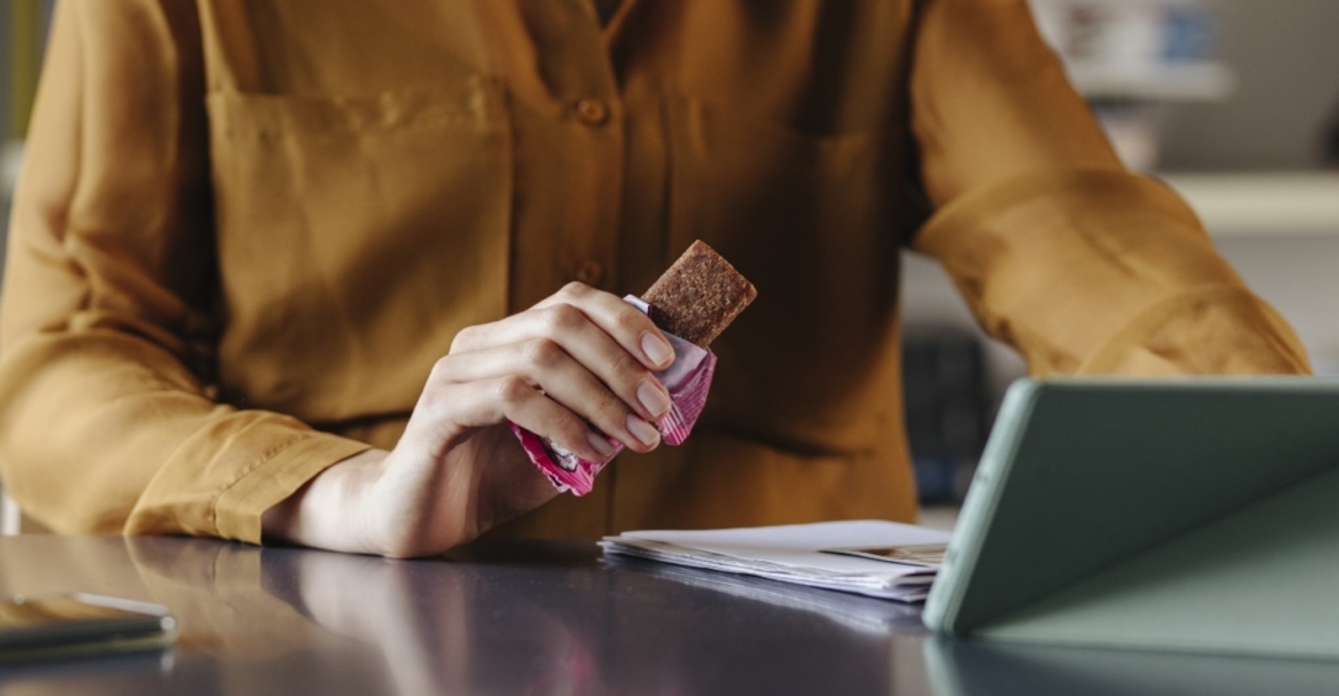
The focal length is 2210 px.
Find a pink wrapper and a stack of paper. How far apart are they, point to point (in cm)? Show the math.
Pink wrapper: pixel (671, 426), depth ~ 107.6 cm
Stack of paper: pixel (804, 553), depth ~ 108.6 cm
Offset across the image ~ 9.1 cm
Depth offset = 108.6 - 107.6 = 1.0 cm
Straight-line distance = sqrt(offset across the image**2 + depth offset**2) = sqrt(9.1**2 + 1.0**2) = 9.2 cm
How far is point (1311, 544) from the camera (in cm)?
92.3
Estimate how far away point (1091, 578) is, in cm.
93.0
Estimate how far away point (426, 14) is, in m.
1.43
